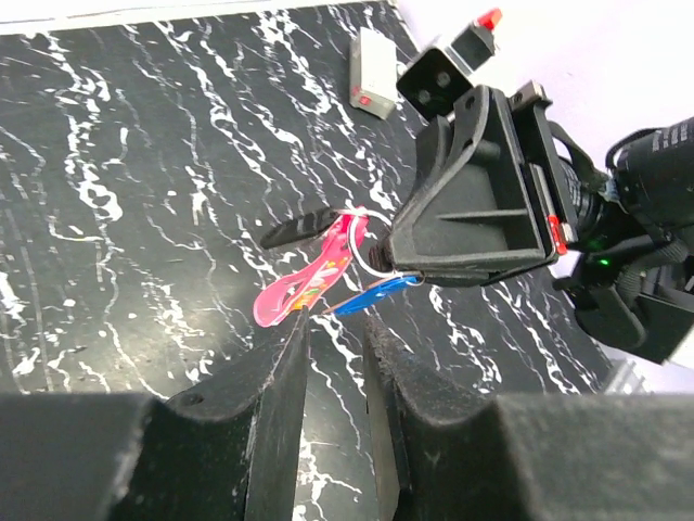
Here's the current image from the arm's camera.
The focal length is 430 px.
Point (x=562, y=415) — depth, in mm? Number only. 33
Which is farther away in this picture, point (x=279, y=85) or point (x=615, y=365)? point (x=615, y=365)
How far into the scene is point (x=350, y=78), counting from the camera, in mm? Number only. 586
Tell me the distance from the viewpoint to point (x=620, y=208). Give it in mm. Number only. 265
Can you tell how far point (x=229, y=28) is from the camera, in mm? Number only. 517
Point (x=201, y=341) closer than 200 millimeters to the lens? No
